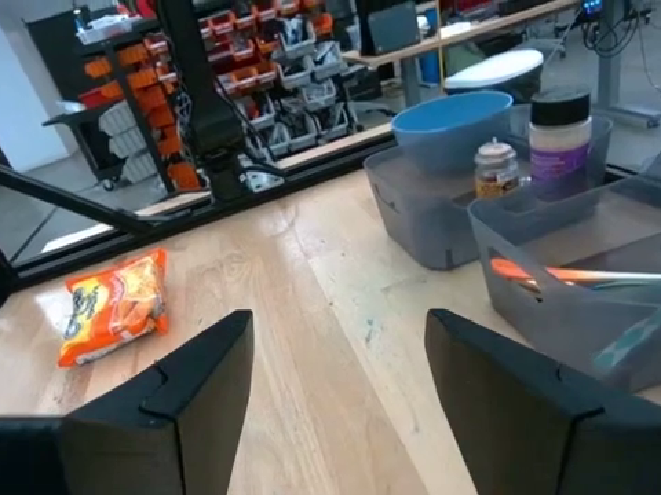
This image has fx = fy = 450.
Is distance camera to the point at 13,57 smaller than 2 meters?
no
From this vantage point, how far off is the point at 623,358?
around 0.246 meters
Compute the depth of the point at 221,114 in camera coordinates.
around 0.599 meters
